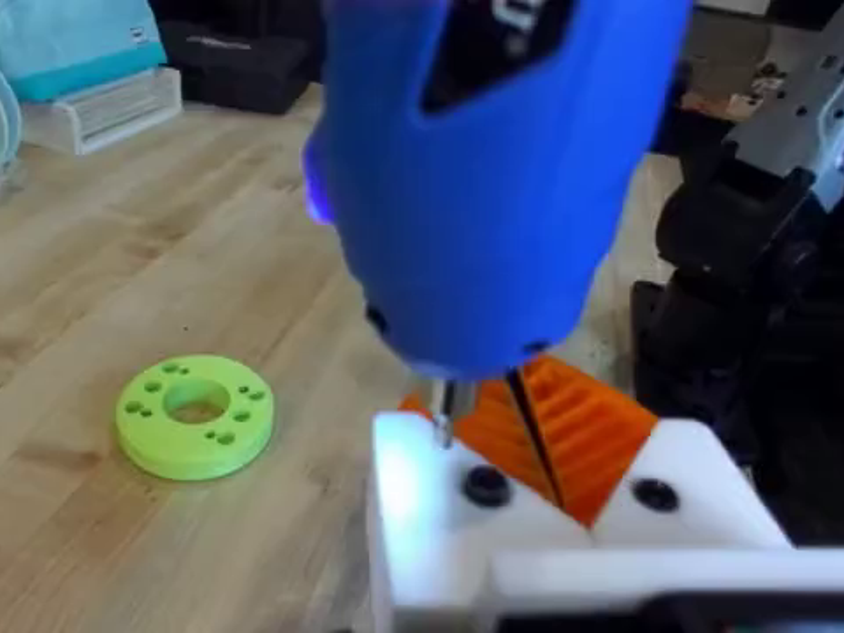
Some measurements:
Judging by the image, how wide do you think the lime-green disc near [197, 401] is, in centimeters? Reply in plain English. The physical width of the lime-green disc near [197, 401] comes out to 8.5 cm.
